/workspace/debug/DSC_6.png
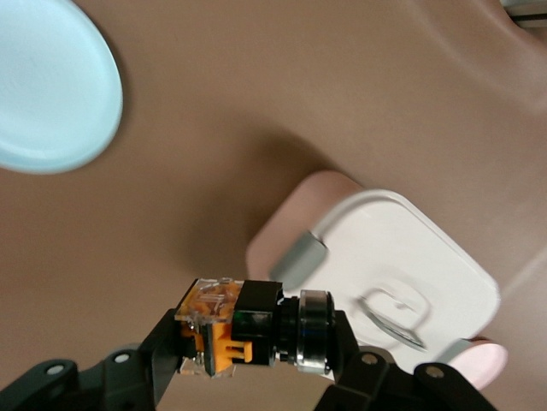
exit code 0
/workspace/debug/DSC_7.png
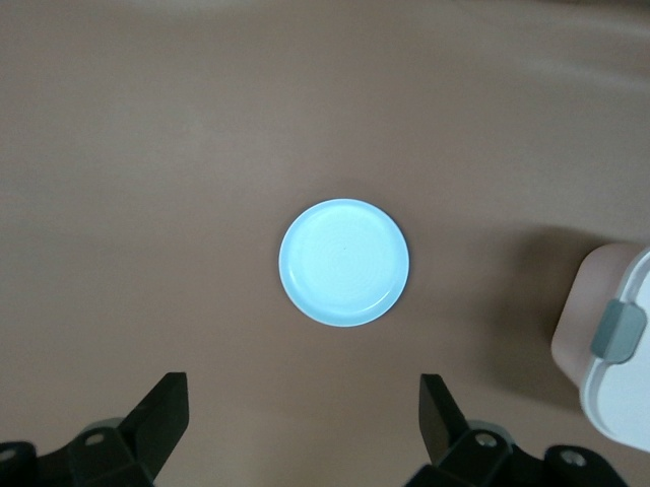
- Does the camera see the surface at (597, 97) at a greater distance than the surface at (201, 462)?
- No.
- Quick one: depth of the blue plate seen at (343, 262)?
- 0.579m.
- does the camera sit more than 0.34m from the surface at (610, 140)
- Yes.
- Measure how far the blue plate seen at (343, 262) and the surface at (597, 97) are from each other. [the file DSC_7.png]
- 0.410m.
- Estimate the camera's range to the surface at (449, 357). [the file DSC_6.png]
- 0.472m.
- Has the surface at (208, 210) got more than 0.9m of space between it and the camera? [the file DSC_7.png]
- No.
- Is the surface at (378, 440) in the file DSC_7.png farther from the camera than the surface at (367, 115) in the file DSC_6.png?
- Yes.
